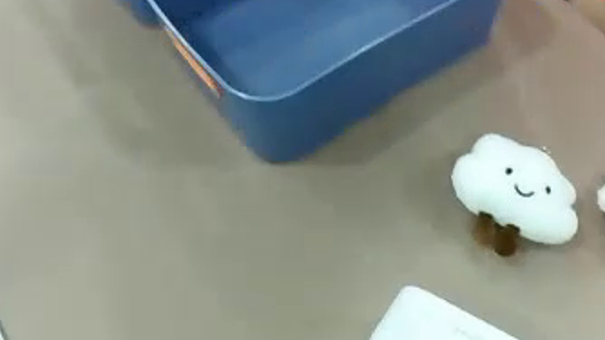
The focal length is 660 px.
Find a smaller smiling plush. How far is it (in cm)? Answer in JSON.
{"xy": [508, 183], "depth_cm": 46.6}
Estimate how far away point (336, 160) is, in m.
0.532
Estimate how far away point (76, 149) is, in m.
0.546
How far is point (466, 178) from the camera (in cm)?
47.8
